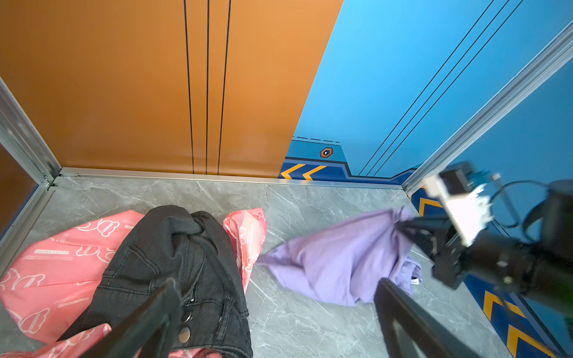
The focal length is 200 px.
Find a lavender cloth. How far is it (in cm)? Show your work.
Location: (331, 265)
Edges: (273, 274), (409, 250)
Span in the image = √((409 - 273)² + (274 - 250)²) = 138 px
Real span ≈ 28.1 cm
Distance = focal length × real span / span in the image = 200 × 28.1 / 138 = 40.7 cm
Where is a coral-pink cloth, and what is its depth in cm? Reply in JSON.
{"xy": [50, 281], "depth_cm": 32.8}
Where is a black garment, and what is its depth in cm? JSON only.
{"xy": [178, 244], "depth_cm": 33.9}
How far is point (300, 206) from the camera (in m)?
0.64
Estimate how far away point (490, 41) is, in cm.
48.7
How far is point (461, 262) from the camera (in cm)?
26.6
